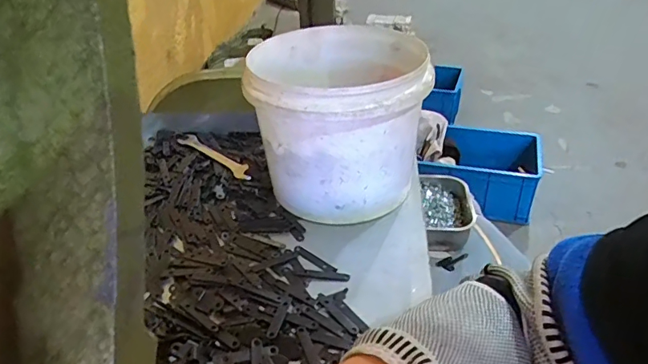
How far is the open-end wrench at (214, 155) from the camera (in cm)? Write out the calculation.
Opposite edges: (178, 138), (251, 179)
Actual size across the line of sight ≈ 10.7 cm
Apparent size = √((251 - 178)² + (179 - 138)²) = 84 px
Focal length ≈ 480 px
Depth = focal length × actual size / apparent size = 480 × 10.7 / 84 = 61.1 cm
